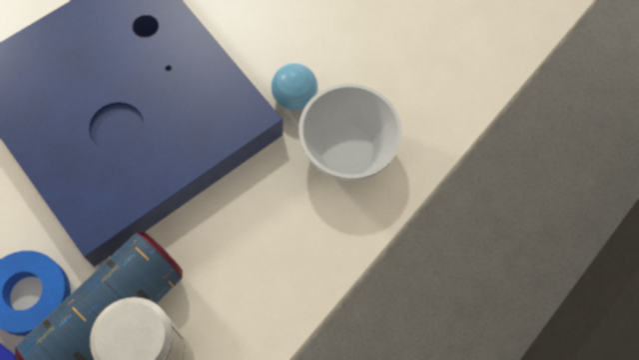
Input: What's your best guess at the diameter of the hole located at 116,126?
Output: 0.047 m
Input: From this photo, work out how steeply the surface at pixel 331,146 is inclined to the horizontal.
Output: 0 deg
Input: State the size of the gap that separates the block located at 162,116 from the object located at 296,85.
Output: 0.010 m
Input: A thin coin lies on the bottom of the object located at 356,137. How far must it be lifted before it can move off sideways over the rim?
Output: 0.043 m
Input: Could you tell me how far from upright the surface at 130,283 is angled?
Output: 73 deg
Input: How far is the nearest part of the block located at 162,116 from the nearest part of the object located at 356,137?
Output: 0.017 m
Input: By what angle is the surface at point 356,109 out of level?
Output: 64 deg
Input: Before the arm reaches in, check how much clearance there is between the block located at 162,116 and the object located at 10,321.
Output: 0.021 m
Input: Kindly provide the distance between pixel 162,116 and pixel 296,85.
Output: 0.120 m
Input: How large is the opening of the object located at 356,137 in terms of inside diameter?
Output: 0.082 m
